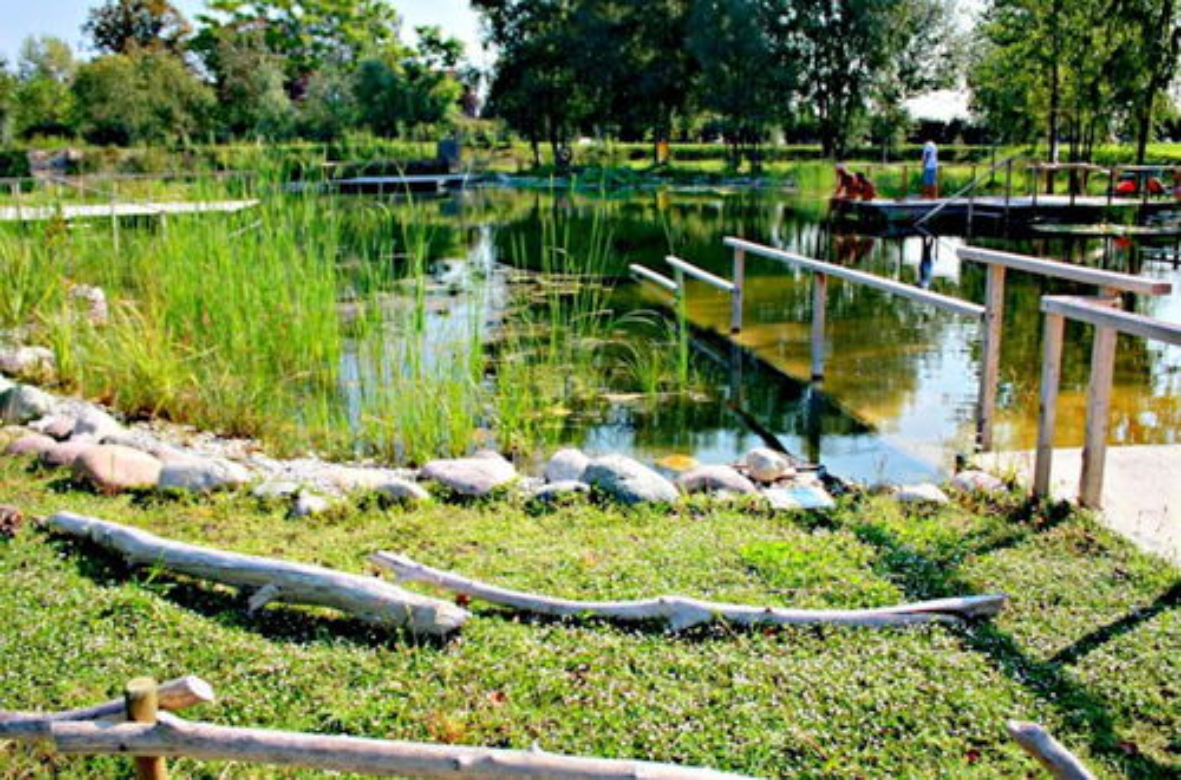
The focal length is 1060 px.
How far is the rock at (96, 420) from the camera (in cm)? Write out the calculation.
Endpoints: (73, 427), (122, 427)
Actual size ≈ 22.9 cm
Size in the image = 122 − 73 = 49 px
Depth = focal length × actual size ÷ size in the image = 1060 × 22.9 ÷ 49 = 495.4 cm
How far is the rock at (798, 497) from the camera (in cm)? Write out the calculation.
Endpoints: (763, 498), (831, 497)
Actual size ≈ 27.3 cm
Size in the image = √((831 − 763)² + (498 − 497)²) = 68 px
Depth = focal length × actual size ÷ size in the image = 1060 × 27.3 ÷ 68 = 425.6 cm
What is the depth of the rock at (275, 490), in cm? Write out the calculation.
Endpoints: (252, 489), (299, 489)
Actual size ≈ 19.3 cm
Size in the image = 299 − 252 = 47 px
Depth = focal length × actual size ÷ size in the image = 1060 × 19.3 ÷ 47 = 435.3 cm
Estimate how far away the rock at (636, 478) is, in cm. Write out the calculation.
Endpoints: (589, 459), (676, 502)
Actual size ≈ 39.6 cm
Size in the image = √((676 − 589)² + (502 − 459)²) = 97 px
Depth = focal length × actual size ÷ size in the image = 1060 × 39.6 ÷ 97 = 432.7 cm
